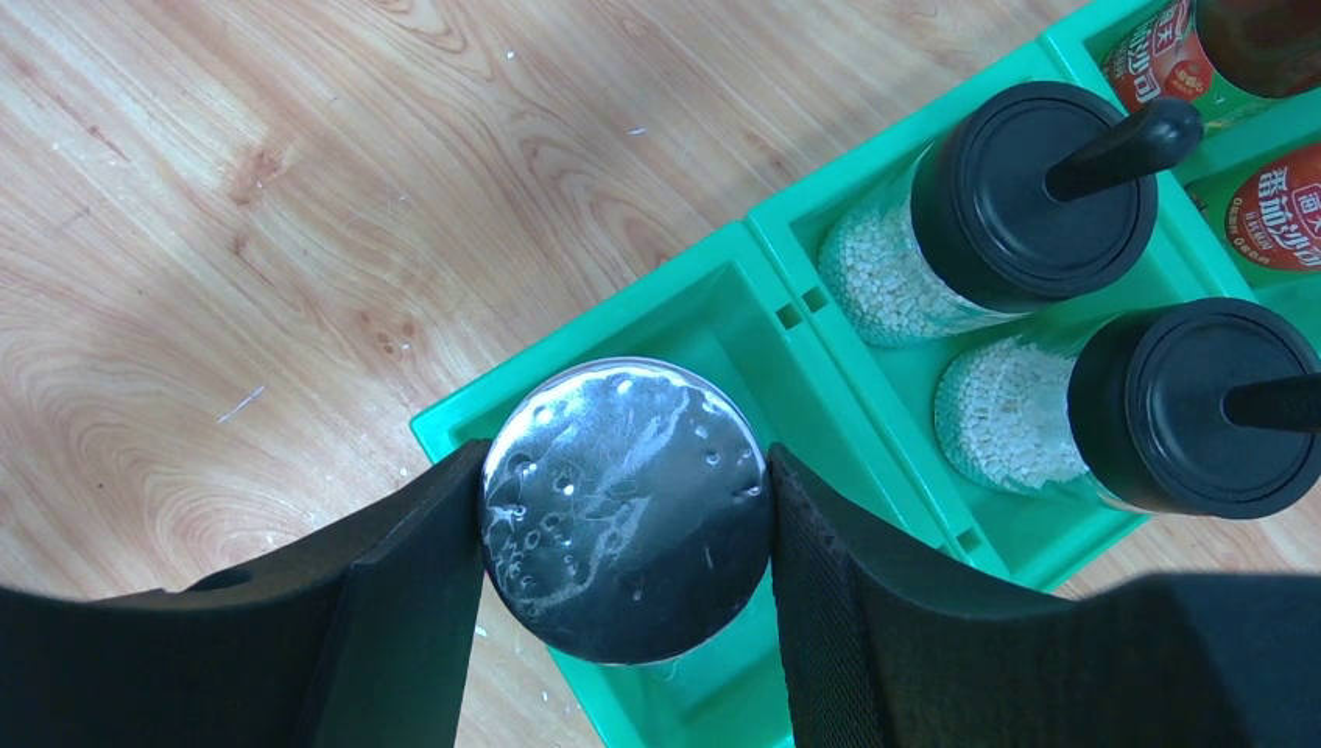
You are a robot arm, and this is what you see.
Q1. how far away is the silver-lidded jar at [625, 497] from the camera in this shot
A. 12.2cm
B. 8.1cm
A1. A.

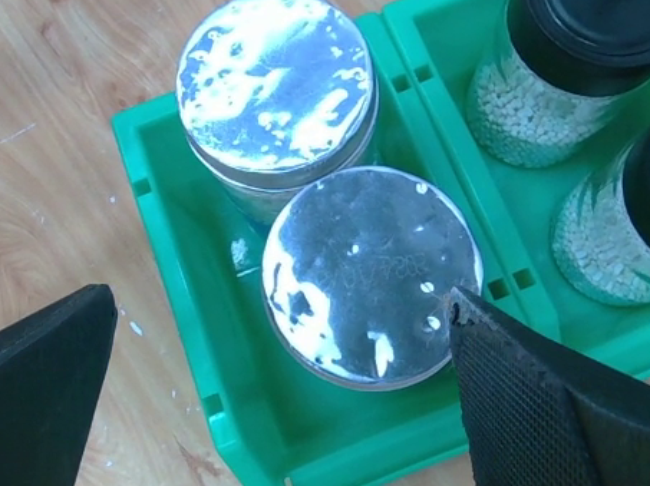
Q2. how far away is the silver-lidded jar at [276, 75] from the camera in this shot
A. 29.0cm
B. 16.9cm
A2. B.

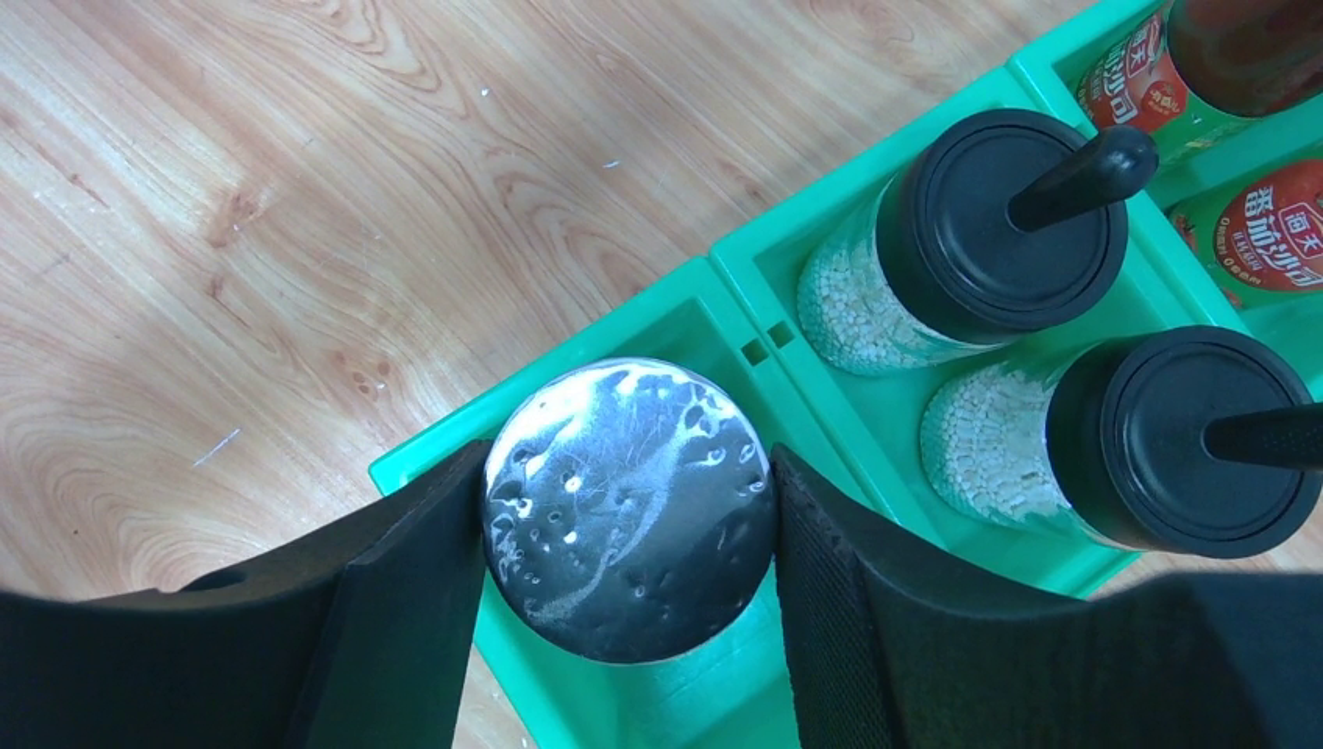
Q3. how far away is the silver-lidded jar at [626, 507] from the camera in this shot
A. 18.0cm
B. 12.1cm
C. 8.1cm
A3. B.

